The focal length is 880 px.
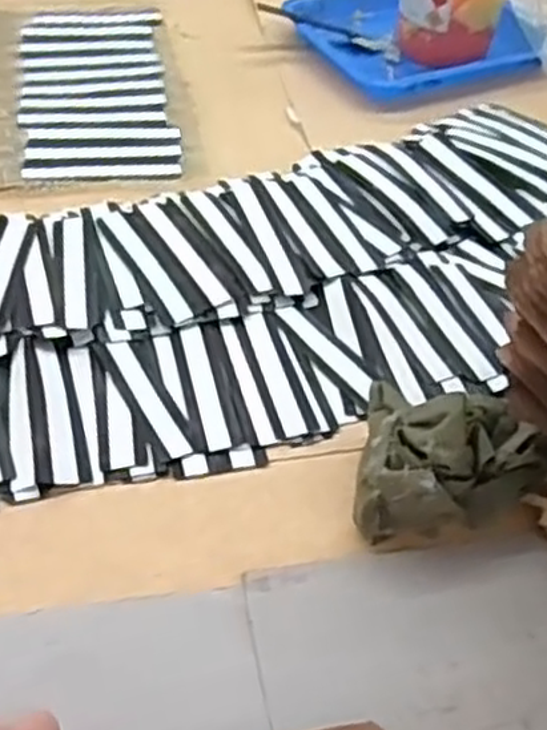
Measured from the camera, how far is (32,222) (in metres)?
0.757

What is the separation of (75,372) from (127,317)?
0.065 meters

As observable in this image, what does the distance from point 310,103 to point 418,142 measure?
0.454 ft

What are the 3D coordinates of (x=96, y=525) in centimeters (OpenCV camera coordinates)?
(-10.8, 9.9, 54.1)

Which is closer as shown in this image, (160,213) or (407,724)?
(407,724)

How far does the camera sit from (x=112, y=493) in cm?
56.0

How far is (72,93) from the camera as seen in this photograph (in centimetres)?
95.0

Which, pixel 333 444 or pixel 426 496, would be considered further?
pixel 333 444

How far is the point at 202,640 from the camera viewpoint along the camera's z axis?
0.478 metres

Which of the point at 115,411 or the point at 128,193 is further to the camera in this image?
the point at 128,193

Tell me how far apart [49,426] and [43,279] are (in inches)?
5.87

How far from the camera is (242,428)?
60.1 cm

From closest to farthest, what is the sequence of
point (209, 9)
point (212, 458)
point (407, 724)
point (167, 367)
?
point (407, 724), point (212, 458), point (167, 367), point (209, 9)

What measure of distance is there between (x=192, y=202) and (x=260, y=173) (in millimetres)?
84

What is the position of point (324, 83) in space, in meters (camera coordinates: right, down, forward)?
(0.055, -0.300, 0.971)

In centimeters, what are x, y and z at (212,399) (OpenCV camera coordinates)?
(-4.3, 2.5, 62.2)

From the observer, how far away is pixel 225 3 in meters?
1.087

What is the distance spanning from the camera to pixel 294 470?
57.9cm

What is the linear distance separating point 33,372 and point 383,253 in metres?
0.302

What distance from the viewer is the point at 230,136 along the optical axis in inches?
34.96

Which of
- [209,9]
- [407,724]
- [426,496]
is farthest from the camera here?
[209,9]

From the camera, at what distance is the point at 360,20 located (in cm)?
108.6

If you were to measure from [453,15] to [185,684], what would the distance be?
79.2 centimetres
